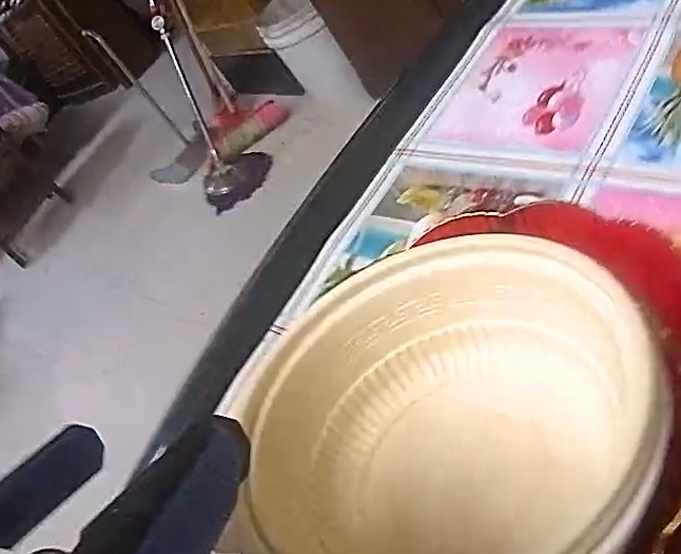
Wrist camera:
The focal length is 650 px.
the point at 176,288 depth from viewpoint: 2.0 m
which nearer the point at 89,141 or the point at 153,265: The point at 153,265
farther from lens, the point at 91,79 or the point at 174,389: The point at 91,79
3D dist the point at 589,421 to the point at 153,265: 2.1 m
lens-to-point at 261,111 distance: 2.2 m
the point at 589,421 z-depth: 0.2 m
